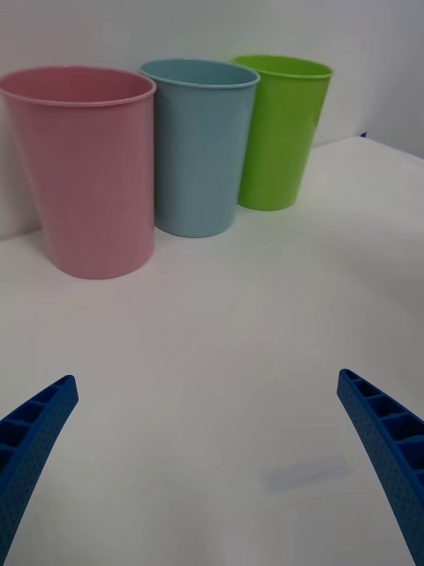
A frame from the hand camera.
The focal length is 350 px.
the surface at <382, 380> distance from the surface at <119, 24> ... 55.0 centimetres
shallower of the surface at <382, 380> and the surface at <260, 157> ... the surface at <382, 380>
the surface at <119, 24> depth estimate ... 45.4 centimetres
camera range to the surface at <126, 42> ... 47.2 centimetres
the surface at <268, 42> / the surface at <287, 181> distance ... 25.3 centimetres
the surface at <287, 181> range from camera ... 61.3 centimetres
3D dist the surface at <126, 42> to the surface at <282, 428> ... 52.5 centimetres
